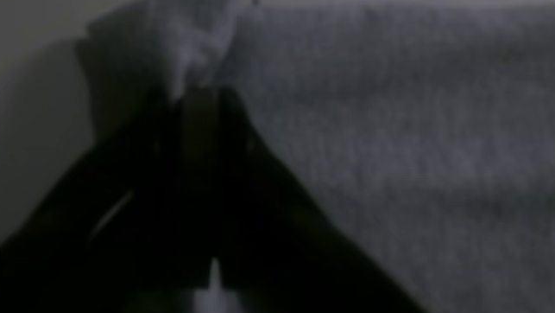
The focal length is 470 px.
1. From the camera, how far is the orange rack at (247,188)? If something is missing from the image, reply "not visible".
not visible
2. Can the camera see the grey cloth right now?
yes
